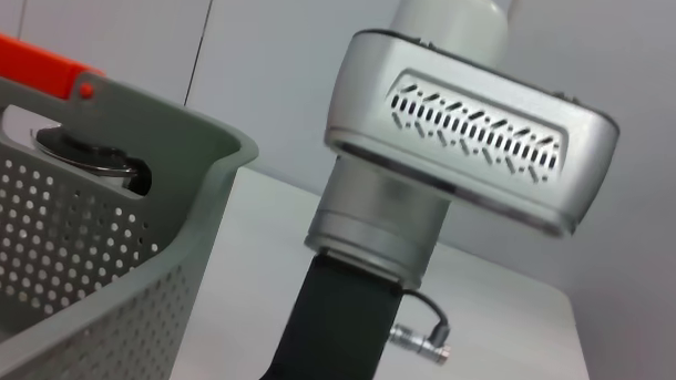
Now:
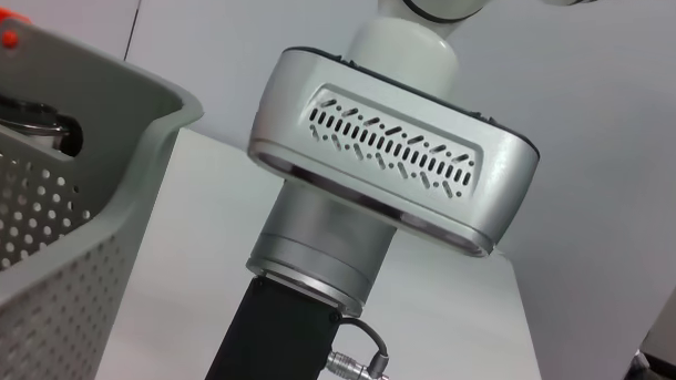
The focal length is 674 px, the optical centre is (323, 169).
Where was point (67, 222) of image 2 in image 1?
[136, 255]
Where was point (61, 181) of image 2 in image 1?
[132, 217]
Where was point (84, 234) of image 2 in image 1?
[154, 265]
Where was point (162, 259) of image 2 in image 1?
[221, 292]
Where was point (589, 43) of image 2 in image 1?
[638, 74]
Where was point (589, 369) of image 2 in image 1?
out of view
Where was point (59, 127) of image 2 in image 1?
[128, 169]
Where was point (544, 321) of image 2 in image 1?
[605, 356]
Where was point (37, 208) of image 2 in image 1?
[110, 243]
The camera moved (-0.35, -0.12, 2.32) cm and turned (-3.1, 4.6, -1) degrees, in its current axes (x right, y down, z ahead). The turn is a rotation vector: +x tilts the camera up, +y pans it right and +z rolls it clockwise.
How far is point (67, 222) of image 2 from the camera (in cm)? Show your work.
Match in image 1: (136, 255)
Lens distortion: small
Corrected for the turn = (136, 255) rotated by (3.1, -4.6, 1) degrees = (76, 216)
Parallax in x = 76 - 67 = 9 px, too small to triangulate
Depth by eye ≈ 37.6 cm
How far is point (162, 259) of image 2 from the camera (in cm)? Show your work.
Match in image 1: (221, 292)
Lens distortion: small
Corrected for the turn = (221, 292) rotated by (3.1, -4.6, 1) degrees = (164, 254)
Parallax in y = 254 - 259 = -5 px, too small to triangulate
Depth by eye ≈ 56.1 cm
